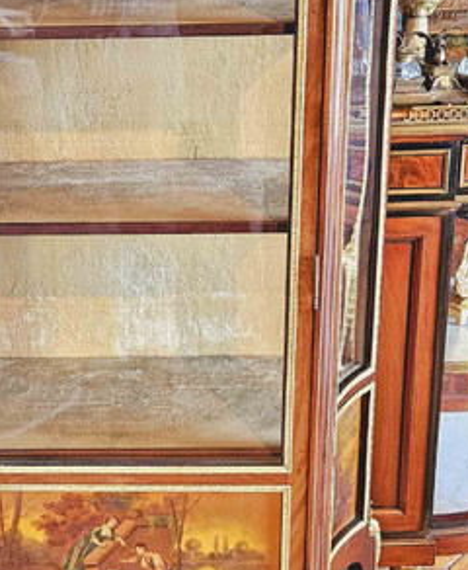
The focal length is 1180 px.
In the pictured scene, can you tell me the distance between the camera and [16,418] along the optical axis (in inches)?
77.8

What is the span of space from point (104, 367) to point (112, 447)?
183mm

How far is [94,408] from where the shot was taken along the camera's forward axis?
202 cm

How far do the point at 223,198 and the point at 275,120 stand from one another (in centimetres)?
18

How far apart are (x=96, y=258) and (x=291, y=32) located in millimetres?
567

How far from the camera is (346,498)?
7.08 feet

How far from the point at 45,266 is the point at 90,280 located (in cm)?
9

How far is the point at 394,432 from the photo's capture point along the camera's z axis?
92.3 inches

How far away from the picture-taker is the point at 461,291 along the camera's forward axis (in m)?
2.54

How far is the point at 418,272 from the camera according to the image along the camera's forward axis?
7.33 feet

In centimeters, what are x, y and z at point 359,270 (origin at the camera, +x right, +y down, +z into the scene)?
(21, -3, 204)

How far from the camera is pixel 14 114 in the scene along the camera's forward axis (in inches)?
75.6

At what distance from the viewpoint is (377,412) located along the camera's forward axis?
233cm

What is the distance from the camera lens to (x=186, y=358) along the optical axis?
2104mm

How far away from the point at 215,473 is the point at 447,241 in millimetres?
640

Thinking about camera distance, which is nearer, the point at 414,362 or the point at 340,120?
the point at 340,120

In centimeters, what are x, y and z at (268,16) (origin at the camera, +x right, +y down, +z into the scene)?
(5, -40, 174)

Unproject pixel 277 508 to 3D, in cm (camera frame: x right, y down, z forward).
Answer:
(7, 36, 198)

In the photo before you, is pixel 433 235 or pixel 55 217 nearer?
pixel 55 217

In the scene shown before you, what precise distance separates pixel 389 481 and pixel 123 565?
62cm
